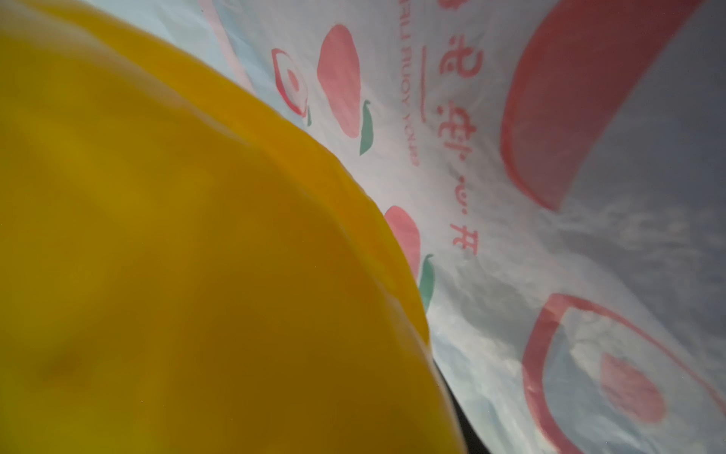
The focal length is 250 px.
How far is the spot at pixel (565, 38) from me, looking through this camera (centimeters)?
It's roughly 6 cm from the lens.
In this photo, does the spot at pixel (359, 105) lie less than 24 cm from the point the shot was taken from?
yes
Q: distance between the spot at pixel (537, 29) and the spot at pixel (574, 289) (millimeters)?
Just about 85 mm.
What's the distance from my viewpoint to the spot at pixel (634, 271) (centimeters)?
Roughly 8 cm.
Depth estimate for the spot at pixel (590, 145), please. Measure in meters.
I'd estimate 0.07 m.
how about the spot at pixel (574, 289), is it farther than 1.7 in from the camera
yes
